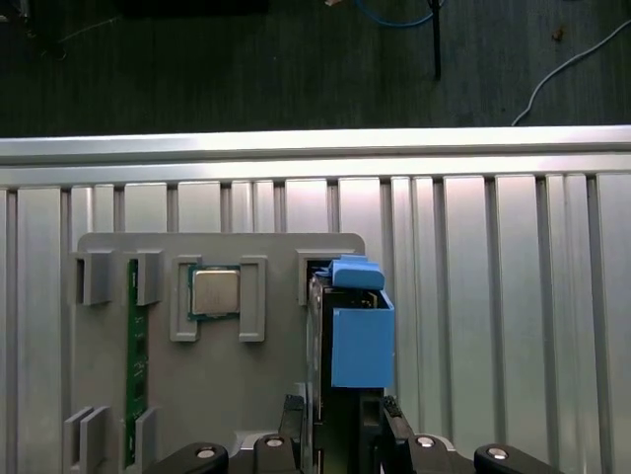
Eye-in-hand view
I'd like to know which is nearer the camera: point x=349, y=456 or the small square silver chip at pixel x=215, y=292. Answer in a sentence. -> Of point x=349, y=456 and the small square silver chip at pixel x=215, y=292, the one in front from the camera's view is point x=349, y=456.
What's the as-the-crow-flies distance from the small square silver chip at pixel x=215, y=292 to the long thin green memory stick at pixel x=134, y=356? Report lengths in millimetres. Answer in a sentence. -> The distance of the small square silver chip at pixel x=215, y=292 from the long thin green memory stick at pixel x=134, y=356 is about 65 millimetres.
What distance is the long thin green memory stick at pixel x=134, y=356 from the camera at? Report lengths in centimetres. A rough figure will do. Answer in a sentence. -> Looking through the camera, the long thin green memory stick at pixel x=134, y=356 is about 25 centimetres away.
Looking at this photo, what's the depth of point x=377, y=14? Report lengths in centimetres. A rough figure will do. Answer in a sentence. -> From the viewpoint of this photo, point x=377, y=14 is 114 centimetres away.
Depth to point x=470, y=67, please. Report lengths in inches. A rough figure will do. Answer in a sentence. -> Looking through the camera, point x=470, y=67 is about 45 inches away.
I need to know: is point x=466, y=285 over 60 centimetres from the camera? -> no
